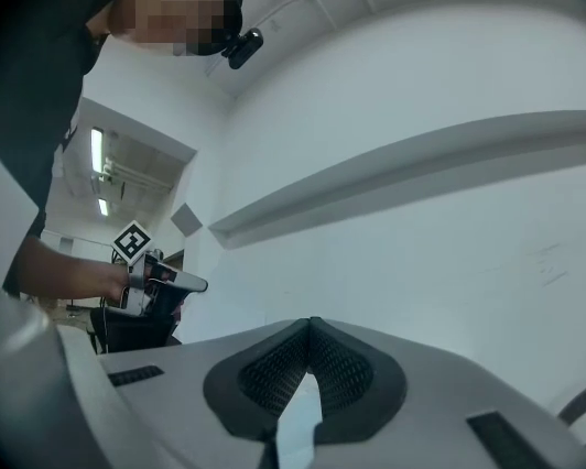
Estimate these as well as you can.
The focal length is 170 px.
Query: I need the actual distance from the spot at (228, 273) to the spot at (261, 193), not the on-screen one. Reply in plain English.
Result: Just about 25.4 inches.
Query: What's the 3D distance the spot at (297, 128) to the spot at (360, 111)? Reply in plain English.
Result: 12.6 inches
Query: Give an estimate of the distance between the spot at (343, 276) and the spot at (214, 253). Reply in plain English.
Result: I'd say 35.3 inches.
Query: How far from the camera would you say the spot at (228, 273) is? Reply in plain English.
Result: 44.0 inches.
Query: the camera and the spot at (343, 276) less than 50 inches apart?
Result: Yes
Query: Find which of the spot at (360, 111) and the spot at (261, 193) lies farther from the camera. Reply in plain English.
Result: The spot at (261, 193).
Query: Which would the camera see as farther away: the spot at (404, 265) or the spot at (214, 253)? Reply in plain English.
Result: The spot at (214, 253) is further.
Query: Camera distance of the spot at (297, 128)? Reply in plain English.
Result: 29.4 inches.
